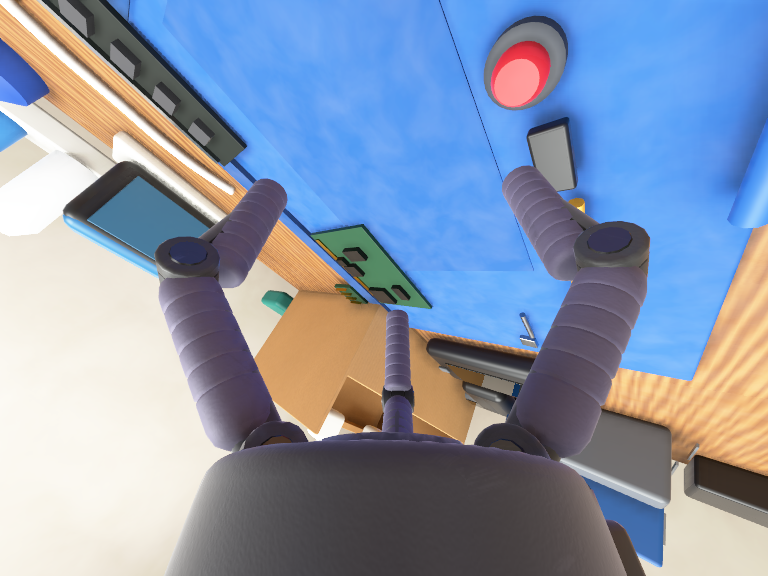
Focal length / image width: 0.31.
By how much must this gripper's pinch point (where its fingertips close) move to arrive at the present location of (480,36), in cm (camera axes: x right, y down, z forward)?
(6.3, -15.6, 6.1)

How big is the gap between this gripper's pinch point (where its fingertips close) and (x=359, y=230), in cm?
33.7

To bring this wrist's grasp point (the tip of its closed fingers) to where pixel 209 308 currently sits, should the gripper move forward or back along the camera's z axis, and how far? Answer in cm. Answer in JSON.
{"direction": "back", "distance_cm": 6.3}

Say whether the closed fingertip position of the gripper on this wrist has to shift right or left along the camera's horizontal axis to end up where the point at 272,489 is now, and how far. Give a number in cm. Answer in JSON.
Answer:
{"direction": "left", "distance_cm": 1.9}

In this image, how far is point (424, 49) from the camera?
208mm

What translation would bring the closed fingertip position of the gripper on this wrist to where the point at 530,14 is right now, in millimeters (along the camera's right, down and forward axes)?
(88, -152, 42)

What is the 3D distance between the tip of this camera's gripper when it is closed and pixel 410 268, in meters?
0.381

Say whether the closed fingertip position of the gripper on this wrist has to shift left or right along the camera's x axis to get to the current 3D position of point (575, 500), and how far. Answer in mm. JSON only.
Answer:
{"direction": "right", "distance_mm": 22}

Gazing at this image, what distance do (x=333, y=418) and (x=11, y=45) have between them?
3.542 feet

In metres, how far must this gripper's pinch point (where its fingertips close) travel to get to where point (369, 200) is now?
0.284

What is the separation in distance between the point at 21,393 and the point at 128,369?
319 mm

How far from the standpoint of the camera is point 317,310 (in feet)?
2.913

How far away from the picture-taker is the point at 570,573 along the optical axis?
0.031m

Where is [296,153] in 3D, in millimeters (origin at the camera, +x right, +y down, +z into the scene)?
(-122, -187, 374)

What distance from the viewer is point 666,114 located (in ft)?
0.595

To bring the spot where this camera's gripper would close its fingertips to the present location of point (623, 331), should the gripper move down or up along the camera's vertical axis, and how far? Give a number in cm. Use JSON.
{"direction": "down", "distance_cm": 3.0}

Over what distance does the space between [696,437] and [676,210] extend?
0.724 metres

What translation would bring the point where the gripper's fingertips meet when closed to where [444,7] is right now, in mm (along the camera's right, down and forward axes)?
(37, -172, 56)

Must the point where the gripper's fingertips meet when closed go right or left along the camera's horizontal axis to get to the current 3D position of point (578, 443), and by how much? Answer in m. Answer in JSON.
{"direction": "right", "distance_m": 0.031}

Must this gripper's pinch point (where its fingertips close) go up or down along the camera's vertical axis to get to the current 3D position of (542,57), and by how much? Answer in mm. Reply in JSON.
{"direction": "up", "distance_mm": 124}
